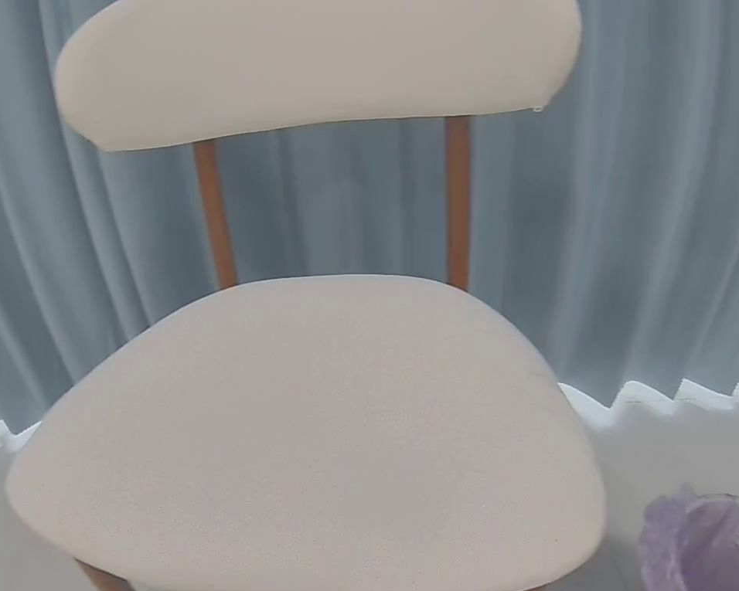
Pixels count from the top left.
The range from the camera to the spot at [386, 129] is 26.2 inches.
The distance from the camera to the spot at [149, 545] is 6.3 inches.
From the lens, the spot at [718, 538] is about 13.4 inches away.
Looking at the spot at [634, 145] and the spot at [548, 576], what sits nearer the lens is the spot at [548, 576].
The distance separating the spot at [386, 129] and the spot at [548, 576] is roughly 25.9 inches.
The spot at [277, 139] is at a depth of 26.3 inches.
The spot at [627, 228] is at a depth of 28.7 inches.
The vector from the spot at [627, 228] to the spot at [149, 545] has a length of 34.8 inches.
